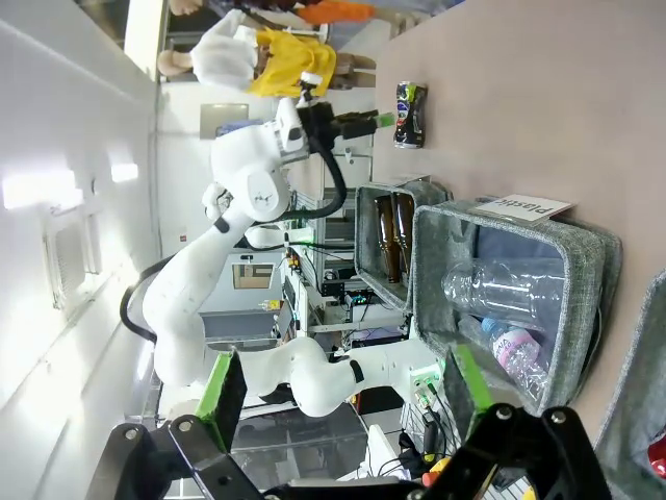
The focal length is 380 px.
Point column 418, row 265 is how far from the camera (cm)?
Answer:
It's roughly 56 centimetres from the lens.
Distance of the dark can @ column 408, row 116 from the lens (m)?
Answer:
It's about 0.69 metres away.
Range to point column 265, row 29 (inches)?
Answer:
It's roughly 82 inches from the lens.
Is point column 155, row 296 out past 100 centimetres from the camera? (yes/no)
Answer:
No
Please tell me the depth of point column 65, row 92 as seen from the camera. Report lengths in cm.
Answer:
Around 215 centimetres.
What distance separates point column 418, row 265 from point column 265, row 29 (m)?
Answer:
2.17 metres
